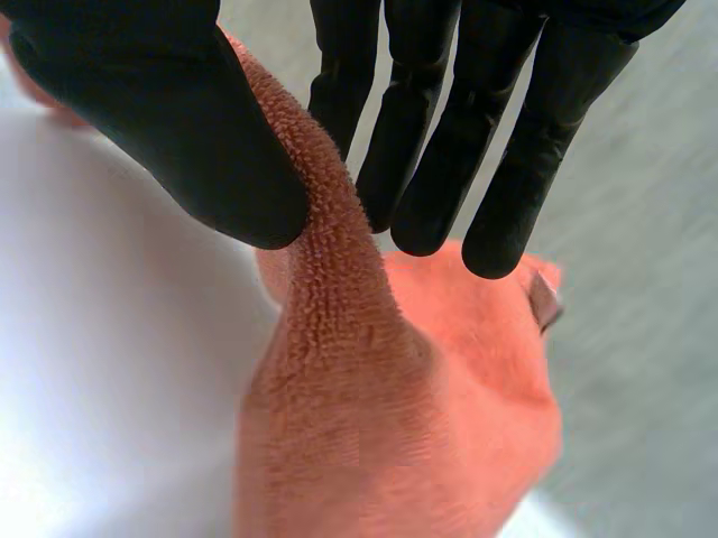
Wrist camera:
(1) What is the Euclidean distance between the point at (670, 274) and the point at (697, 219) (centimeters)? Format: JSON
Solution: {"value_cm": 7}
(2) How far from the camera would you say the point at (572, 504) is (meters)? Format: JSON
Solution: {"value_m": 0.56}
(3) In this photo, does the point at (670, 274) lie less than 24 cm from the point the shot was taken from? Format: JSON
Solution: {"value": false}
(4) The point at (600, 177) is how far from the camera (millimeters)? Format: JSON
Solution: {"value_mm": 542}
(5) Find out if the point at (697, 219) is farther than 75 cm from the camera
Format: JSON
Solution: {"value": false}
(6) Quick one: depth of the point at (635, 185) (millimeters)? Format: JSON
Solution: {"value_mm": 526}
